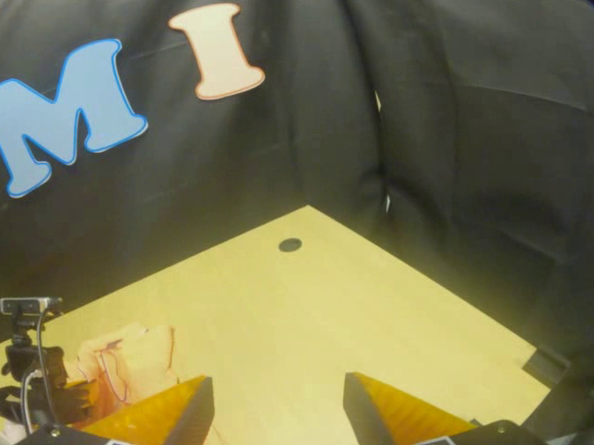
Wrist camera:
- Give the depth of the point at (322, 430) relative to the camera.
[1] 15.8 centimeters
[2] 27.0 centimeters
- 2
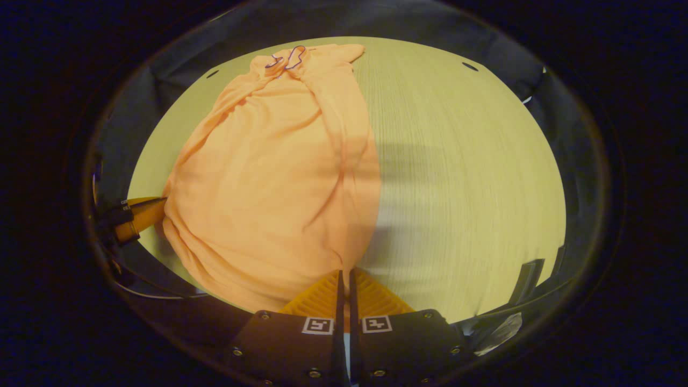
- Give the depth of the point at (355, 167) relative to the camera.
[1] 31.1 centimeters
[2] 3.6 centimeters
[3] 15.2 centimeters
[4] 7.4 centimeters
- 3
